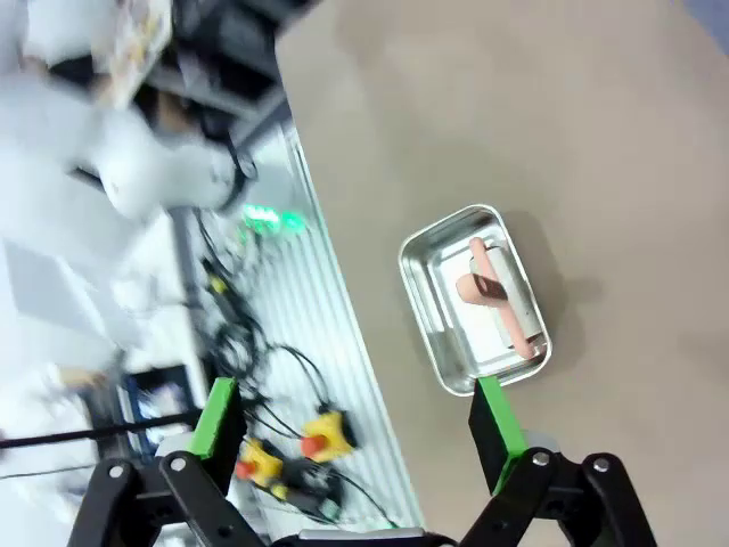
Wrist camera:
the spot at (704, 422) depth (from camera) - 31cm
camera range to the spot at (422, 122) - 52cm
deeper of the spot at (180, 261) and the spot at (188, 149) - The spot at (180, 261)
